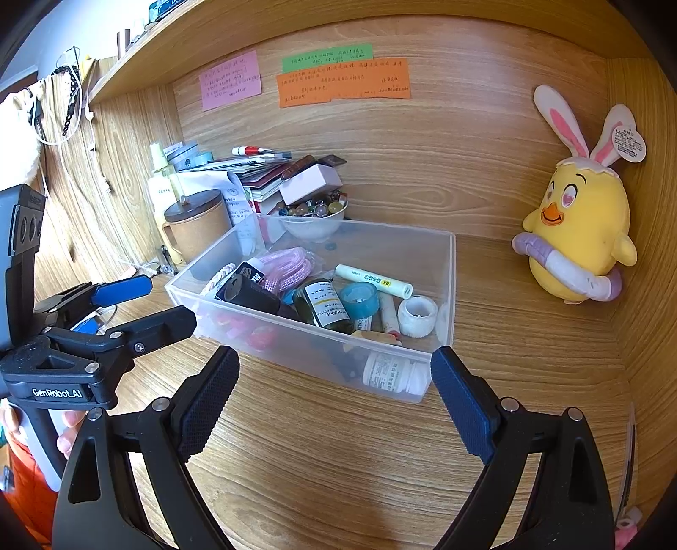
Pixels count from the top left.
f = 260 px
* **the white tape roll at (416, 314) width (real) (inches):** 1.4
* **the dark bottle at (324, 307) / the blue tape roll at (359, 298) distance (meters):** 0.043
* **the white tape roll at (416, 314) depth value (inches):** 9.7
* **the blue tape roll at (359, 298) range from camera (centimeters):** 25.1
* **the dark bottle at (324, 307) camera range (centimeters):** 22.3
